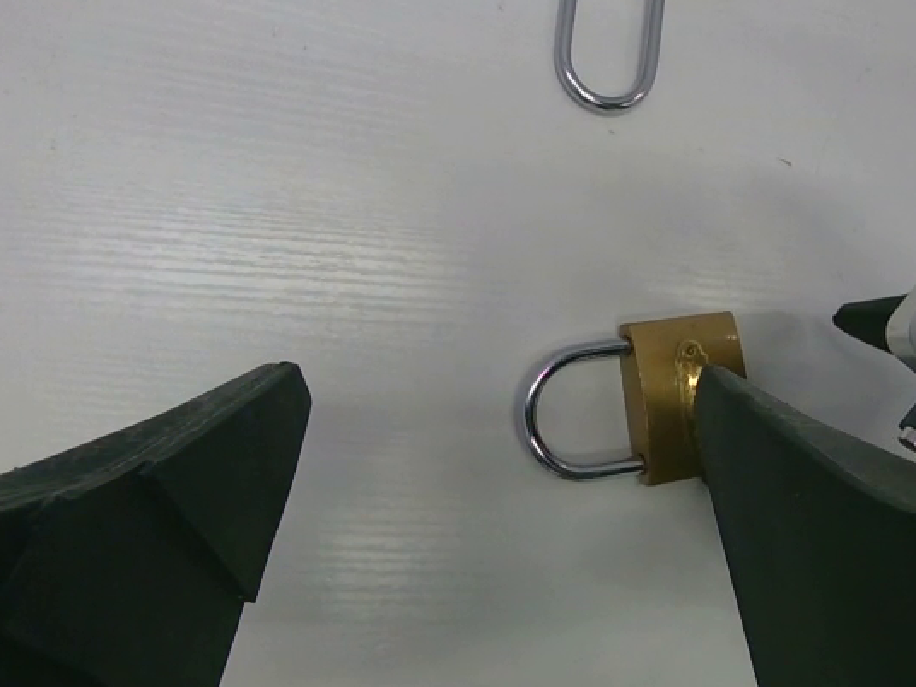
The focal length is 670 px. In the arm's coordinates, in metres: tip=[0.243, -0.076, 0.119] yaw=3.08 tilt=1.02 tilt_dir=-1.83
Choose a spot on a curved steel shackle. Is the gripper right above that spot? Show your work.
Curved steel shackle: at (592, 99)
Going straight down, the gripper lands at: (419, 370)
Offset right in the picture ~ 0.069 m
Offset up in the picture ~ 0.113 m
Picture right, in the arm's axes = (cos(yaw), sin(yaw)) = (cos(3.08), sin(3.08)) = (-0.998, 0.062)
Picture up, in the arm's axes = (-sin(yaw), cos(yaw)) = (-0.062, -0.998)
Move = offset right * picture right + offset up * picture up = 0.069 * (-0.998, 0.062) + 0.113 * (-0.062, -0.998) = (-0.076, -0.108) m
Target = tip + move = (0.243, -0.076) + (-0.076, -0.108) = (0.167, -0.184) m
Length of the move = sqrt((-0.076)**2 + (-0.108)**2) = 0.132 m
Lined up (within 0.02 m)? 0.132 >= 0.02, so no
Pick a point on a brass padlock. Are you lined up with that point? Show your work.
Brass padlock: at (665, 354)
Going straight down, the gripper lands at: (419, 370)
Offset right in the picture ~ 0.098 m
Offset up in the picture ~ 0.007 m
Picture right, in the arm's axes = (cos(yaw), sin(yaw)) = (cos(3.08), sin(3.08)) = (-0.998, 0.062)
Picture up, in the arm's axes = (-sin(yaw), cos(yaw)) = (-0.062, -0.998)
Move = offset right * picture right + offset up * picture up = 0.098 * (-0.998, 0.062) + 0.007 * (-0.062, -0.998) = (-0.098, -0.001) m
Target = tip + move = (0.243, -0.076) + (-0.098, -0.001) = (0.145, -0.077) m
Length of the move = sqrt((-0.098)**2 + (-0.001)**2) = 0.098 m
Lined up (within 0.02 m)? 0.098 >= 0.02, so no
